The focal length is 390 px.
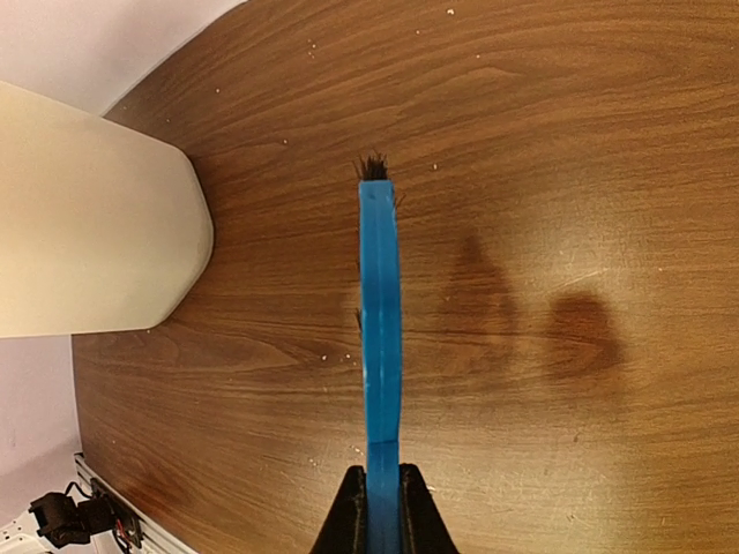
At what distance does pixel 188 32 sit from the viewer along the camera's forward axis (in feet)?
1.520

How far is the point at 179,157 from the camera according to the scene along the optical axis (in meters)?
0.385

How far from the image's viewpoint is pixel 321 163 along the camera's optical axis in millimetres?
310

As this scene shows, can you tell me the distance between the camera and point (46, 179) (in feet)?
0.691

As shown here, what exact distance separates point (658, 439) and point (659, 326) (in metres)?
0.068

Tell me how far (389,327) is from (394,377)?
10mm

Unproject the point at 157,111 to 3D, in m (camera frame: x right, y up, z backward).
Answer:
(-0.318, 0.239, -0.478)

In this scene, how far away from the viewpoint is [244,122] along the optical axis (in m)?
0.367

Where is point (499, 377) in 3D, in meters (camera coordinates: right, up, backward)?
(0.077, -0.064, -0.229)

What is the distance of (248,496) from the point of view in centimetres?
33.0

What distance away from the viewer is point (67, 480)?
0.592m

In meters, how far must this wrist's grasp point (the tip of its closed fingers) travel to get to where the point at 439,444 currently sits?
0.168

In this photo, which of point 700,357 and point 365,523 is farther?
point 700,357

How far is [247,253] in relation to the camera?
34.6 centimetres

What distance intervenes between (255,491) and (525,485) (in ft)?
0.821

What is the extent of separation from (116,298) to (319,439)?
8.81 inches

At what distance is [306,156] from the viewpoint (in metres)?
0.319

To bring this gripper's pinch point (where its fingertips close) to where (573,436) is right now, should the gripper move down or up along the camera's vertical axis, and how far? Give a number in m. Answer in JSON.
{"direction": "down", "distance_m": 0.043}

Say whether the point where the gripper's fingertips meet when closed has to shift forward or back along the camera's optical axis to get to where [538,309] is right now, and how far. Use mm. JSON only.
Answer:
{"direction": "forward", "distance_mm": 128}

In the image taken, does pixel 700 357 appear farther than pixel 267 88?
No

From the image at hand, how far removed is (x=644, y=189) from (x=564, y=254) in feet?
0.216

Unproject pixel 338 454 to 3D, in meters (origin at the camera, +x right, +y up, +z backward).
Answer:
(-0.028, -0.139, -0.282)

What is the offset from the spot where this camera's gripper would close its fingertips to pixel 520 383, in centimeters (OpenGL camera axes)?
(8.7, -1.2, -13.0)

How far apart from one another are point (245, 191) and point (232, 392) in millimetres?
193

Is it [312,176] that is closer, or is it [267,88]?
[312,176]

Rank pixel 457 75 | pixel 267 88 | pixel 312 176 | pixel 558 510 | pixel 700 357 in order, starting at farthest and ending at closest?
pixel 267 88 > pixel 312 176 > pixel 457 75 > pixel 558 510 > pixel 700 357

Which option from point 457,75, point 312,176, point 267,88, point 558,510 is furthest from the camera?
point 267,88
